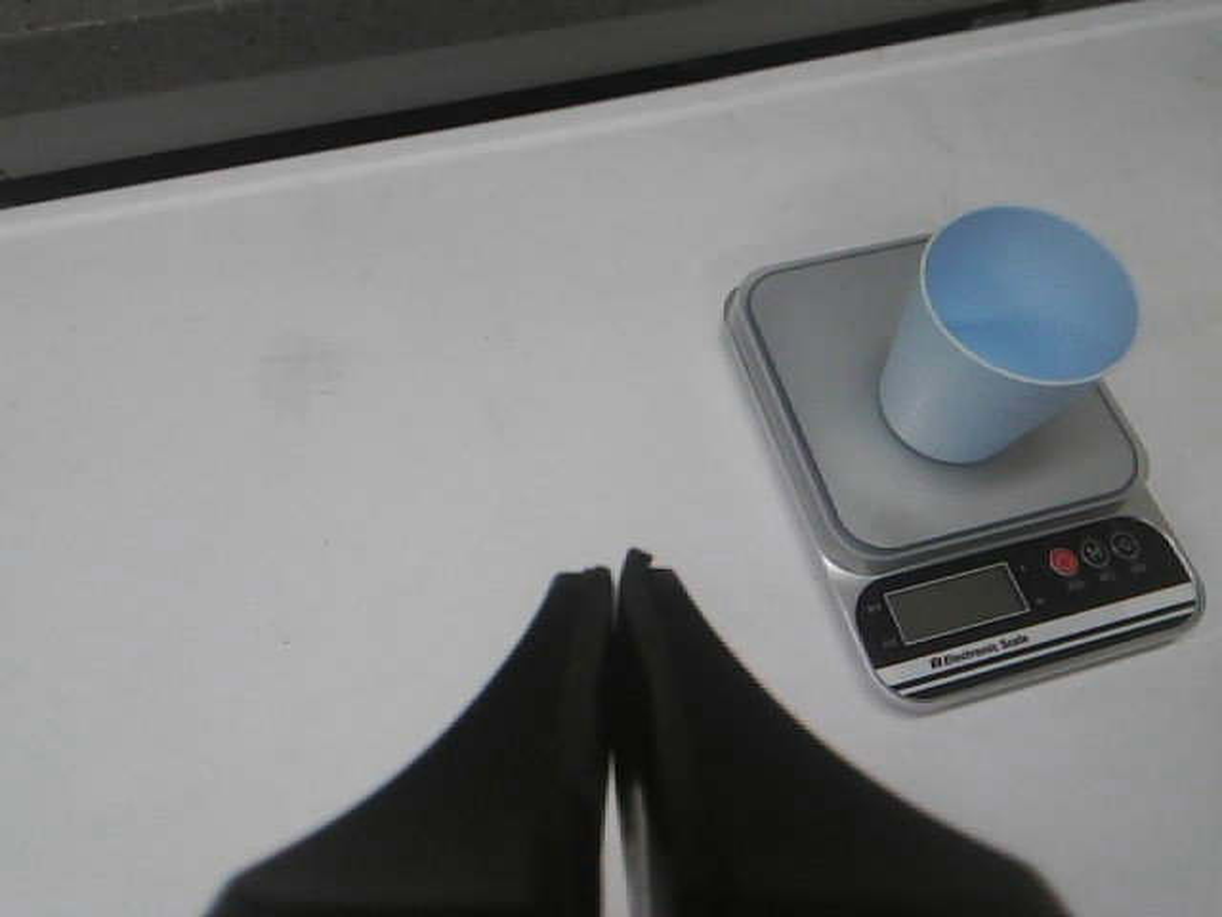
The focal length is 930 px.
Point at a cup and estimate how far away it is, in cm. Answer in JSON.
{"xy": [1020, 310], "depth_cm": 36.3}
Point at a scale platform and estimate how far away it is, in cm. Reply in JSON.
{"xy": [1024, 564], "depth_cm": 38.1}
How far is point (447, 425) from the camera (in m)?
0.422
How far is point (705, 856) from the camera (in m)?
0.060
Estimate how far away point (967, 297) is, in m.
0.368
